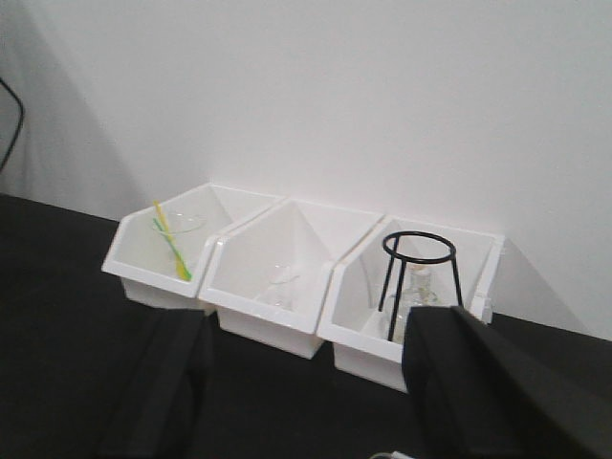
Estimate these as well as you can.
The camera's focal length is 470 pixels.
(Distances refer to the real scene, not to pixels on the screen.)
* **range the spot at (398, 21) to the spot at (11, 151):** 871 mm
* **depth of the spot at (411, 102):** 614 mm
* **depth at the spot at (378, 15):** 599 mm
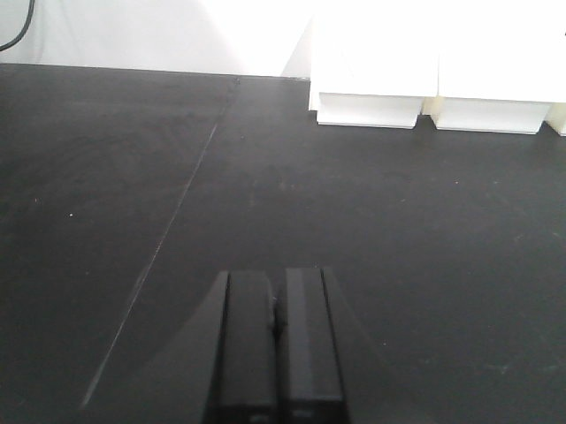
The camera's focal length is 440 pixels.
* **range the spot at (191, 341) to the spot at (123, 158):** 448 mm
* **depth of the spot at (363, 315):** 310 mm
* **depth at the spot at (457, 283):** 341 mm
